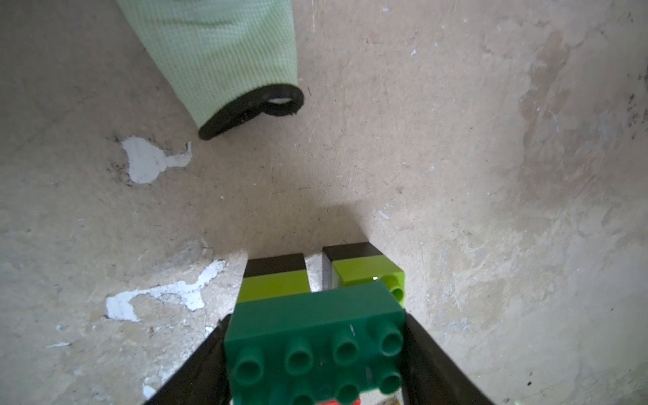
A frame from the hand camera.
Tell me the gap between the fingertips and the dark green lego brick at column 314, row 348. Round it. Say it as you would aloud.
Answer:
two centimetres
